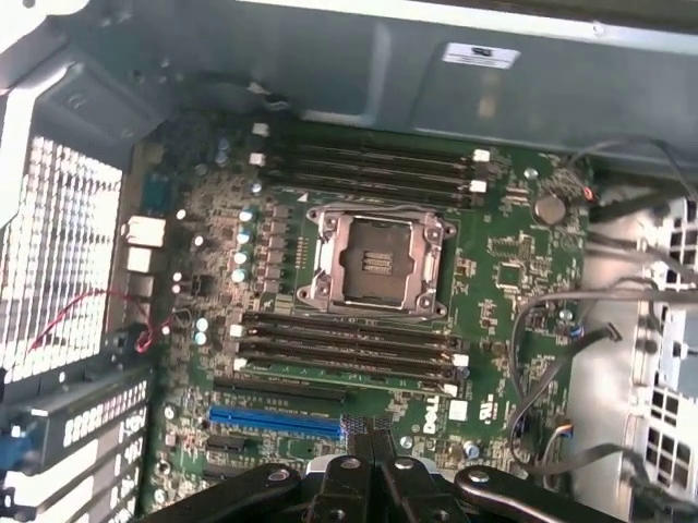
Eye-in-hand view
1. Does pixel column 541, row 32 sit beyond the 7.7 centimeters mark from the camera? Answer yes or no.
Yes
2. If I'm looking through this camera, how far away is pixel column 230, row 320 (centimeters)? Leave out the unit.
30.1
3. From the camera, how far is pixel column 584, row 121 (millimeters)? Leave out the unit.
244
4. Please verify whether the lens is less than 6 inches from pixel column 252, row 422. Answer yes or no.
No
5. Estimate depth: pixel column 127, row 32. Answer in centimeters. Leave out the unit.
19.3
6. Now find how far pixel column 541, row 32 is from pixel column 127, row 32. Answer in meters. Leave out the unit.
0.177
